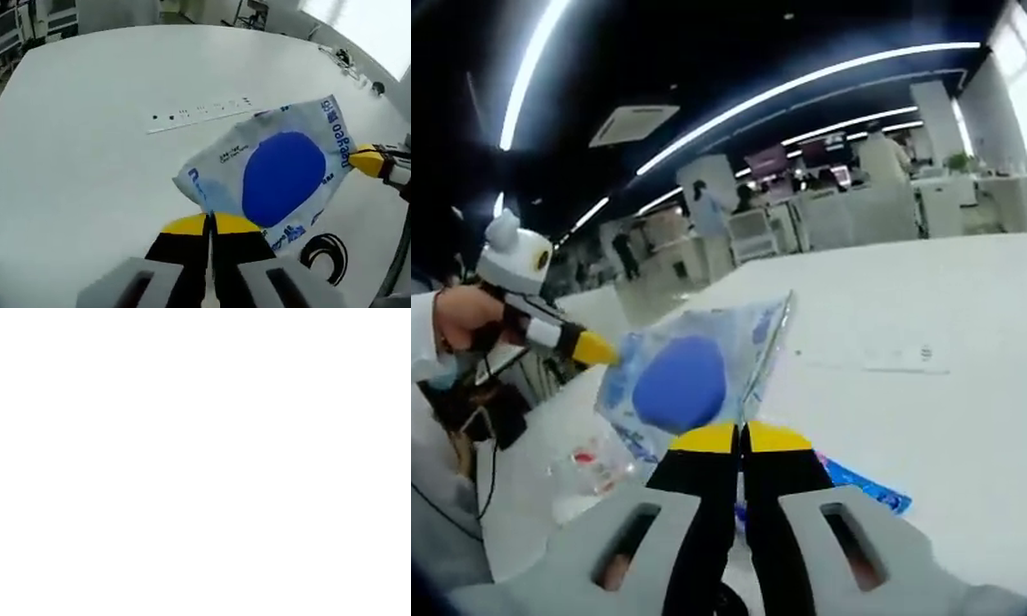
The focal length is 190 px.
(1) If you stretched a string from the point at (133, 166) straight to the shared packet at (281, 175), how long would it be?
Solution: 226 mm
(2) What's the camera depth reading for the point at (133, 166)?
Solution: 290 mm, roughly.
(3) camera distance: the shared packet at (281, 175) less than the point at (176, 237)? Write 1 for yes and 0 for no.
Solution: 0
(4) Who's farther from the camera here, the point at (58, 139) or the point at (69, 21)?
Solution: The more distant is the point at (69, 21).
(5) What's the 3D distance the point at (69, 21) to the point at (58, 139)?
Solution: Straight line: 2154 mm.
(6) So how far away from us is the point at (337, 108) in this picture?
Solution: Maybe 180 mm.
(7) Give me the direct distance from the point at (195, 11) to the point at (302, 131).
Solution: Around 3594 mm, point to point.
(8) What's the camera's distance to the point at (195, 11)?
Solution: I'd estimate 2685 mm.
